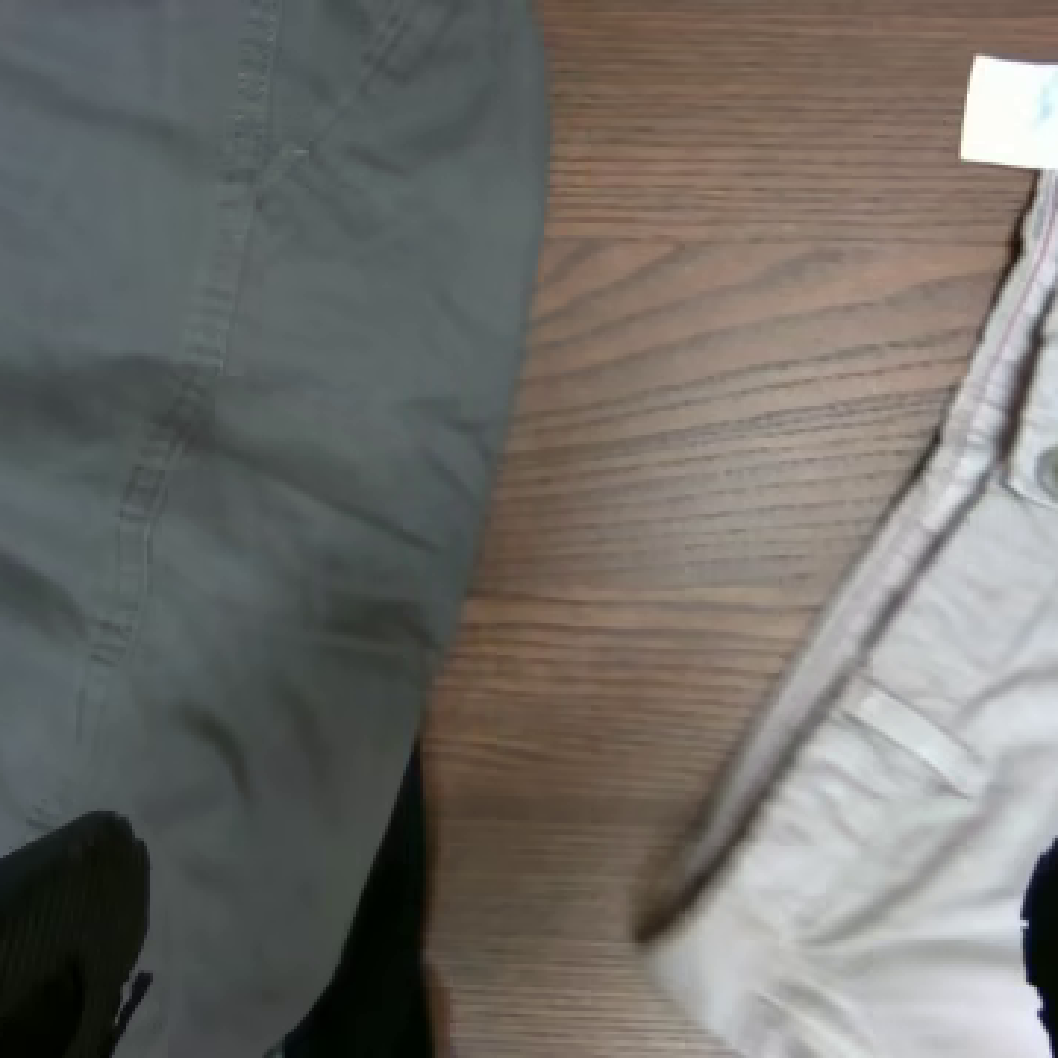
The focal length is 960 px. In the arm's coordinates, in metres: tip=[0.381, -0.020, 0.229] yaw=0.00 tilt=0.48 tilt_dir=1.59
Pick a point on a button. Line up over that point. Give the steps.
Button: pixel (1056, 468)
Going straight down, the gripper lands at: (597, 646)
Offset right in the picture ≈ 0.159 m
Offset up in the picture ≈ 0.063 m
Picture right, in the arm's axes = (cos(yaw), sin(yaw)) = (cos(0.00), sin(0.00)) = (1.000, 0.000)
Picture up, in the arm's axes = (-sin(yaw), cos(yaw)) = (0.000, 1.000)
Move = offset right × picture right + offset up × picture up = 0.159 × (1.000, 0.000) + 0.063 × (0.000, 1.000) = (0.159, 0.063) m
Target = tip + move = (0.381, -0.020) + (0.159, 0.063) = (0.540, 0.043) m
Length of the move = √(0.159² + 0.063²) = 0.171 m
Lined up already (within 0.02 m)? 0.171 ≥ 0.02, so no
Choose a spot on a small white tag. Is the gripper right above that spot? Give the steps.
Small white tag: pixel (1033, 107)
Going straight down, the gripper lands at: (597, 646)
Offset right in the picture ≈ 0.151 m
Offset up in the picture ≈ 0.189 m
Picture right, in the arm's axes = (cos(yaw), sin(yaw)) = (cos(0.00), sin(0.00)) = (1.000, 0.000)
Picture up, in the arm's axes = (-sin(yaw), cos(yaw)) = (0.000, 1.000)
Move = offset right × picture right + offset up × picture up = 0.151 × (1.000, 0.000) + 0.189 × (0.000, 1.000) = (0.151, 0.189) m
Target = tip + move = (0.381, -0.020) + (0.151, 0.189) = (0.532, 0.169) m
Length of the move = √(0.151² + 0.189²) = 0.242 m
Lined up (within 0.02 m)? 0.242 ≥ 0.02, so no
